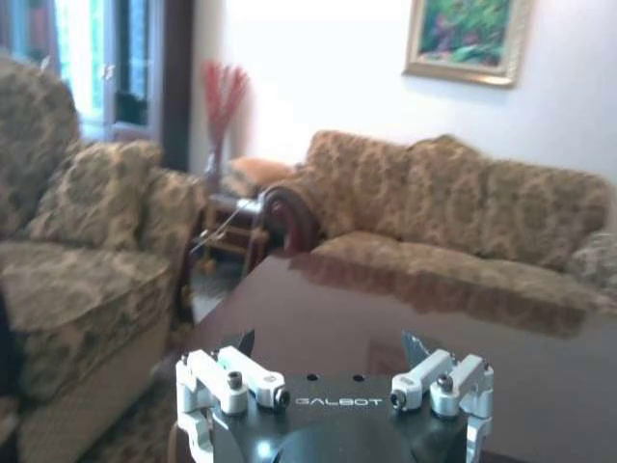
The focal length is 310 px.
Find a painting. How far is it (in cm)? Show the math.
Location: (469, 40)
Endpoints: (410, 31), (523, 44)
Size in the image = sqrt((523 - 410)^2 + (44 - 31)^2) = 114 px
Physical size ≈ 81.9 cm
Depth = focal length * physical size / size in the image = 310 * 81.9 / 114 = 222.7 cm
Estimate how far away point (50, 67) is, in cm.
262.1
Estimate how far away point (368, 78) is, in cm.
253.0
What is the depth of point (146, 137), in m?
2.473
